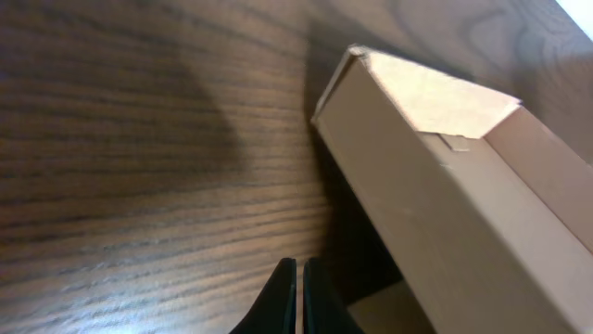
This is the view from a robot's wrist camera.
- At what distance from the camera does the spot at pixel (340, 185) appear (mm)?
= 172
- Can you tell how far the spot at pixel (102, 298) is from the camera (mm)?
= 101
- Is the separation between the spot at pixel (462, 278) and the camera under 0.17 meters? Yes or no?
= yes
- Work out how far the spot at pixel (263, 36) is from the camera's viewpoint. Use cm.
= 14
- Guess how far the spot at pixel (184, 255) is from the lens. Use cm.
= 12
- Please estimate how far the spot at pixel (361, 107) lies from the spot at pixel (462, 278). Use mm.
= 69
